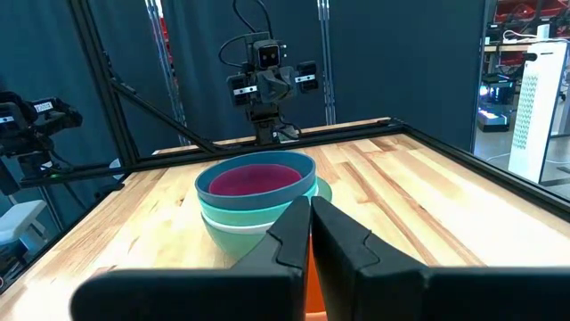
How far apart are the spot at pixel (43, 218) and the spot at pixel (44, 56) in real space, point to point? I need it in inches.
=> Approximately 35.0 inches.
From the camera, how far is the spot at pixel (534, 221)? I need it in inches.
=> Approximately 14.5 inches.
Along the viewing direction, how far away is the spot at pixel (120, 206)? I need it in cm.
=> I'd estimate 57.0 centimeters.
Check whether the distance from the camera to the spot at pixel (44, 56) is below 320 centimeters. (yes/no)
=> yes
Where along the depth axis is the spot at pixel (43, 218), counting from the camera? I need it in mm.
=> Approximately 1050 millimeters.
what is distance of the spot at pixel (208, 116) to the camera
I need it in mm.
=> Around 1639 millimeters.
